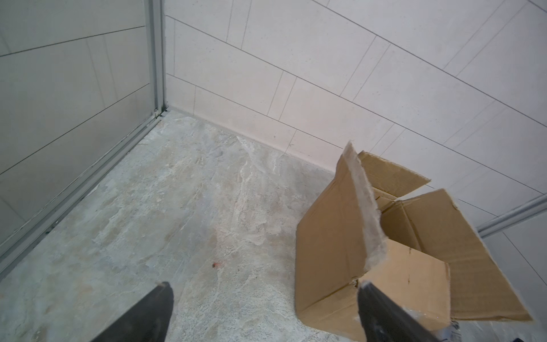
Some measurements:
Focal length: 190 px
The spot at (410, 329) sits six centimetres from the camera.
Of the two, the spot at (297, 279) and the spot at (107, 273), the farther is the spot at (297, 279).
The spot at (163, 85) lies at roughly fifty-three centimetres from the camera.
The spot at (73, 120) lies at roughly thirty-four centimetres from the camera.
The spot at (477, 327) sits forty-three centimetres from the camera.
